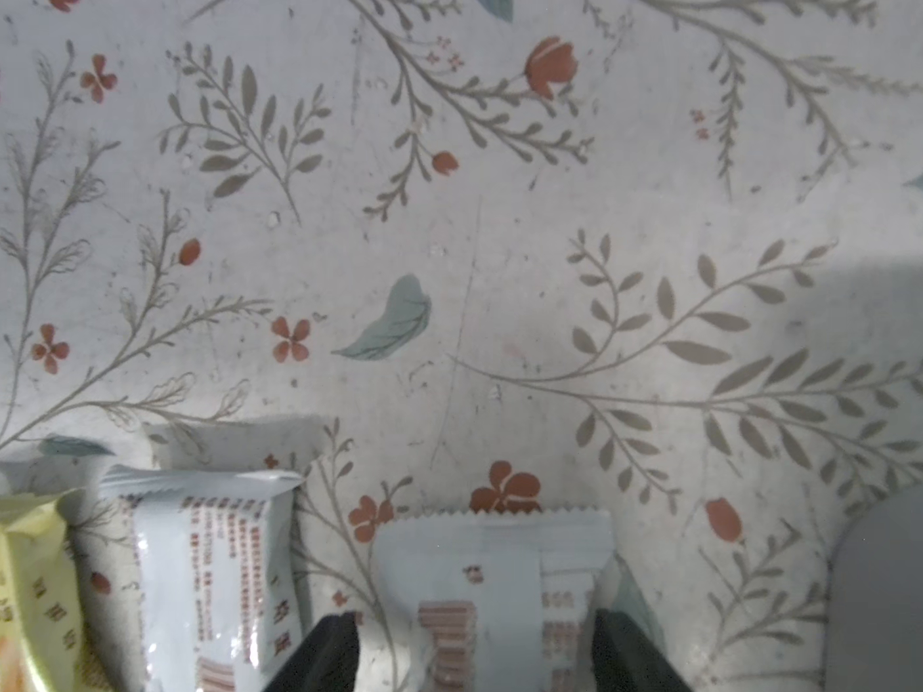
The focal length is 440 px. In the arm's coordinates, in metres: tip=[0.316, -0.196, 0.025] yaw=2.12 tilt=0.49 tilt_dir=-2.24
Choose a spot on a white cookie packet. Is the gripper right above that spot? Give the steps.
White cookie packet: at (474, 559)
Going straight down, the gripper lands at: (468, 636)
Error right in the picture ≈ 0.001 m
Error up in the picture ≈ 0.015 m
Picture right, in the arm's axes = (cos(yaw), sin(yaw)) = (cos(2.12), sin(2.12)) = (-0.522, 0.853)
Picture up, in the arm's axes = (-sin(yaw), cos(yaw)) = (-0.853, -0.522)
Move = error right × picture right + error up × picture up = 0.001 × (-0.522, 0.853) + 0.015 × (-0.853, -0.522) = (-0.013, -0.007) m
Target = tip + move = (0.316, -0.196) + (-0.013, -0.007) = (0.303, -0.203) m
Length of the move = √((-0.013)² + (-0.007)²) = 0.015 m
Lined up (within 0.02 m)? 0.015 < 0.02, so yes
